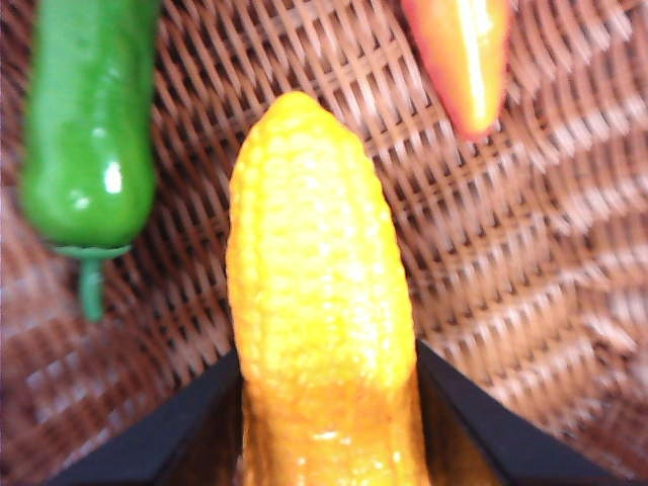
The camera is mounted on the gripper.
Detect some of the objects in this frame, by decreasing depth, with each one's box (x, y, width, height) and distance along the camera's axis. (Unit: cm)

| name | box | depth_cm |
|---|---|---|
| brown wicker basket | [1, 0, 647, 484] | 15.2 |
| orange chili pepper | [402, 0, 109, 141] | 12.8 |
| green pepper | [19, 0, 142, 320] | 12.0 |

